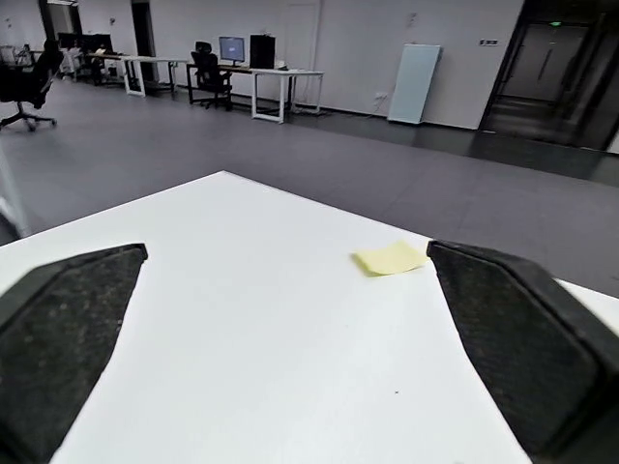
camera to the spot at [580, 391] distance pls
a: 178 mm b: 337 mm c: 49 mm d: 93 mm
c
What's the range from the camera to the spot at [612, 312]?
a: 387 mm b: 1172 mm c: 673 mm d: 2041 mm
a
Need depth of the spot at [350, 310] from the camera.
a: 1892 mm b: 594 mm c: 333 mm d: 1060 mm
c
